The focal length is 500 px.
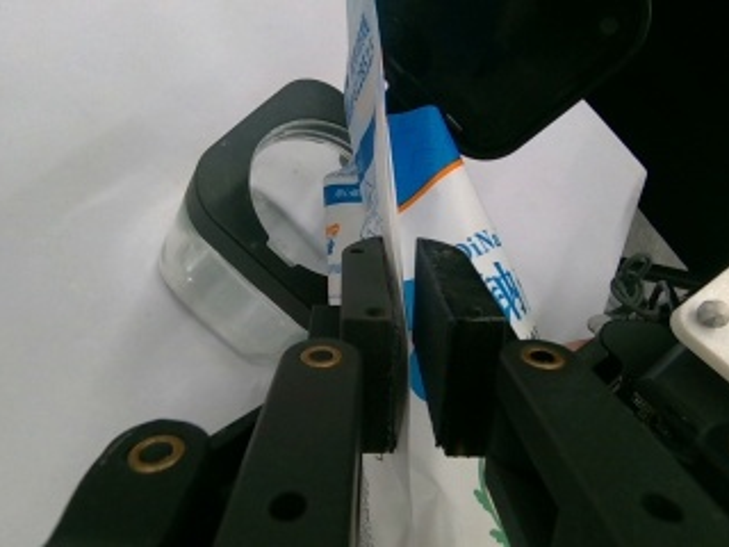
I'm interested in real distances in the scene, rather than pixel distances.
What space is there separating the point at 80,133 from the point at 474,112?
0.164m

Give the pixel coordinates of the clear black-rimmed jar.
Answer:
(244, 242)

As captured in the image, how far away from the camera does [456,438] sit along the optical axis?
0.276 ft

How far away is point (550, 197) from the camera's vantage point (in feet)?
1.167

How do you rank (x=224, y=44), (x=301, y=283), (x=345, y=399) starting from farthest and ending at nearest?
(x=224, y=44) → (x=301, y=283) → (x=345, y=399)

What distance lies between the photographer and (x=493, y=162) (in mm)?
337

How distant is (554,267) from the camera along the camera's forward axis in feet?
1.093

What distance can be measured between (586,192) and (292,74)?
0.785 feet

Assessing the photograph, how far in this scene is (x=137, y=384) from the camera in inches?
7.41

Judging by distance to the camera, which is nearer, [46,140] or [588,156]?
[46,140]

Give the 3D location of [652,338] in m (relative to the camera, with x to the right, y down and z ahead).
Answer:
(0.091, 0.021, 0.159)

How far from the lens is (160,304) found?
20.2 centimetres

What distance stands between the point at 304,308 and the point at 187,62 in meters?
0.167

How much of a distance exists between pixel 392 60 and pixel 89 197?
134 mm

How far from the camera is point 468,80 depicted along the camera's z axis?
170 millimetres

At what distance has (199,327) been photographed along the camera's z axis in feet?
0.678

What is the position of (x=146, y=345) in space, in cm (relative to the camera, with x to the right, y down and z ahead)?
(-8.7, 2.9, 19.4)

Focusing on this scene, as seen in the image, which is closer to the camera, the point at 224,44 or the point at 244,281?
the point at 244,281
